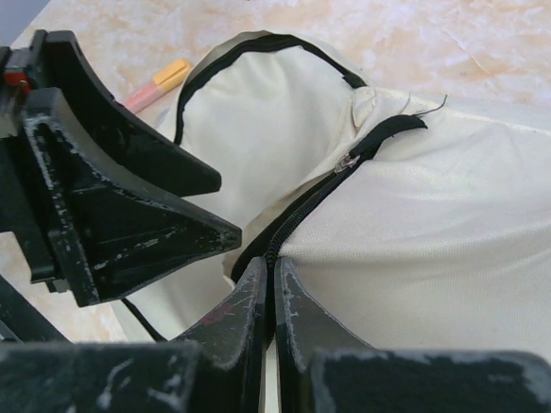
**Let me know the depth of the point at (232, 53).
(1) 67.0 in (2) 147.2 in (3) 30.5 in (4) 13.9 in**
4

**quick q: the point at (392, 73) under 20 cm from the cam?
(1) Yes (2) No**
2

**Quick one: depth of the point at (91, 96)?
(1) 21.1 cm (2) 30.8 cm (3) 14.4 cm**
1

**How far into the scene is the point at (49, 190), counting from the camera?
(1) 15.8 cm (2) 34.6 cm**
1

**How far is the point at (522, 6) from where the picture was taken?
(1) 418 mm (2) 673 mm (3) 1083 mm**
1

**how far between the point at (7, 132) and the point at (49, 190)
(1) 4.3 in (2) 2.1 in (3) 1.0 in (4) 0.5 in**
3

